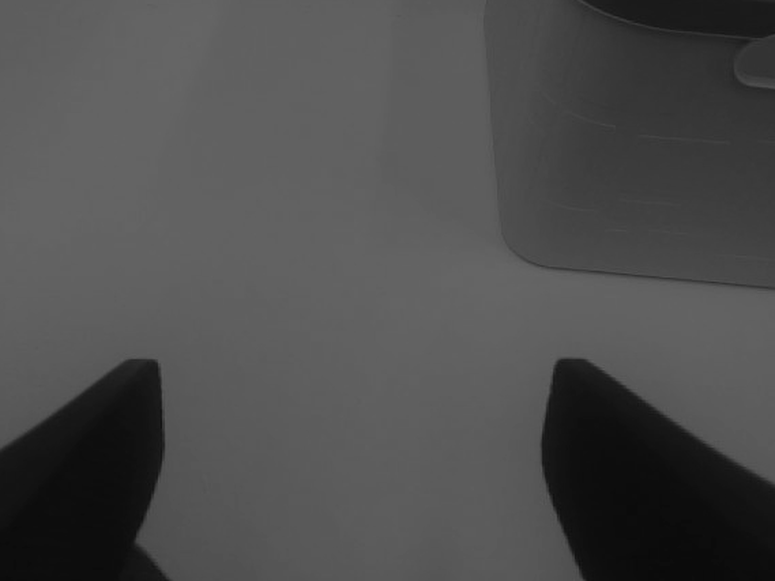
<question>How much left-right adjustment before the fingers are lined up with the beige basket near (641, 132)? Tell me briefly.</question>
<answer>Close to 0.146 m to the right.</answer>
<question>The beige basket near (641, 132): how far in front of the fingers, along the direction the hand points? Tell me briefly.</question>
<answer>About 0.229 m along the axis.</answer>
